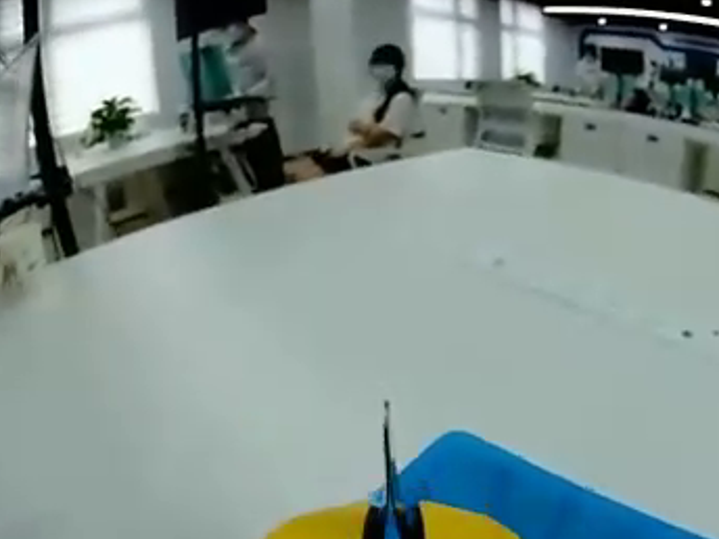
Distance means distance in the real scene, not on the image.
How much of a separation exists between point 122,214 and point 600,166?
3516mm

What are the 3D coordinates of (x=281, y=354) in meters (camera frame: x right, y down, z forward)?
(-0.059, 0.062, 0.321)

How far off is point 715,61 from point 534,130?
3.649 metres

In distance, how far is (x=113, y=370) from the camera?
31.1 centimetres

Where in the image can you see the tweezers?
(389, 477)

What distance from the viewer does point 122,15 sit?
329.2 cm

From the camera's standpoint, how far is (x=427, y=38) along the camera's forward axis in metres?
4.918

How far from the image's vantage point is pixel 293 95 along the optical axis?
14.869ft

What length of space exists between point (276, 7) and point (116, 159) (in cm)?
326.0

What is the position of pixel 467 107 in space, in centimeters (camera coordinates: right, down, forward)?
(71.8, -111.2, 281.4)

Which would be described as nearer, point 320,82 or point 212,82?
point 212,82

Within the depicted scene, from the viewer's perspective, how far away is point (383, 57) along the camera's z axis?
2133 mm

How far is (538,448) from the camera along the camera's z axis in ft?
0.711

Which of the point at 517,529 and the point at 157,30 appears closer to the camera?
the point at 517,529

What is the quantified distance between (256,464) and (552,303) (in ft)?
0.892

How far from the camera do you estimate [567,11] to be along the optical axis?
192.14 inches

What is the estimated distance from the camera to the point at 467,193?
0.686 m
